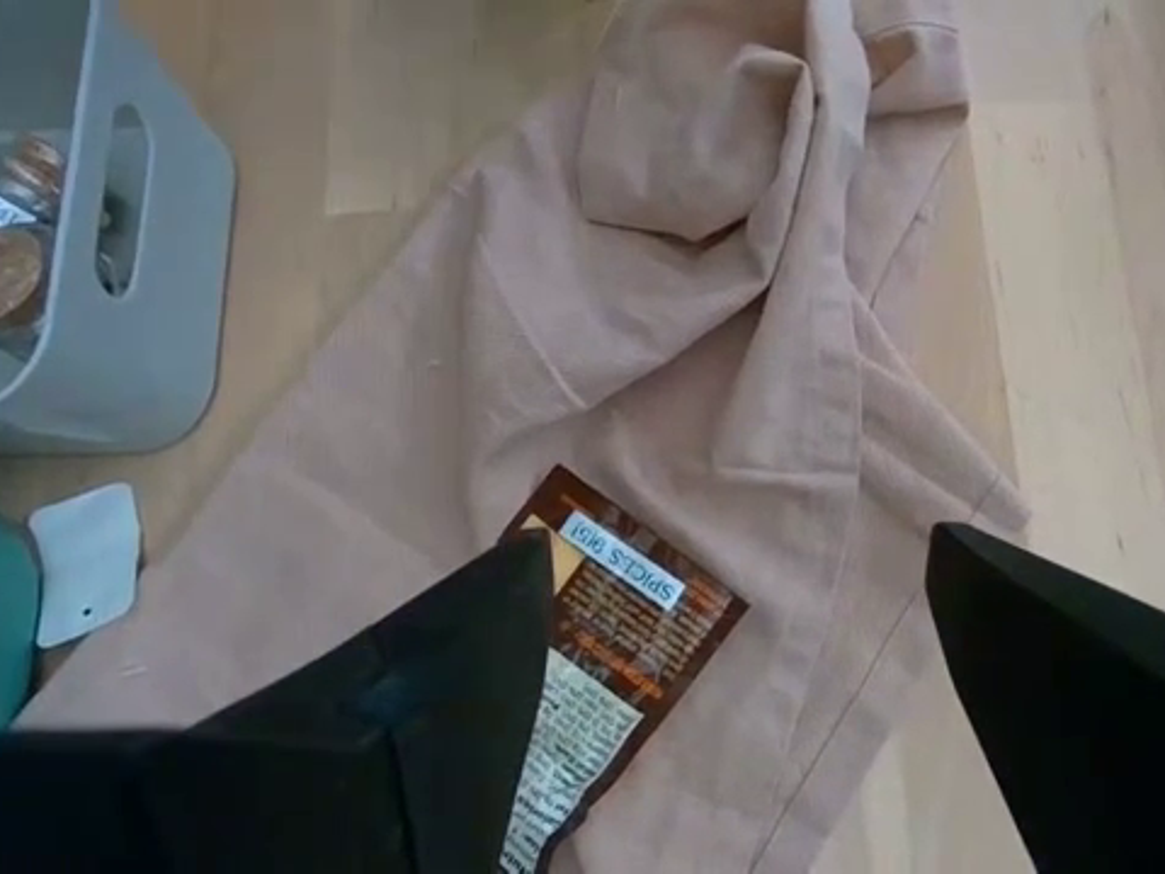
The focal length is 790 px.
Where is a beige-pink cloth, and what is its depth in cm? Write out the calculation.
Pixel: (712, 319)
Endpoints: (381, 276), (906, 703)
Apparent size = sqrt((906 - 381)^2 + (703 - 276)^2) = 677 px
Physical size ≈ 22.8 cm
Distance = focal length * physical size / apparent size = 790 * 22.8 / 677 = 26.6 cm
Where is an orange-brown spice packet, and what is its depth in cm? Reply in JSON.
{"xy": [603, 656], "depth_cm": 24.0}
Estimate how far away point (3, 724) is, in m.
0.234
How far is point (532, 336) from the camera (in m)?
0.255
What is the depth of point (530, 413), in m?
0.247
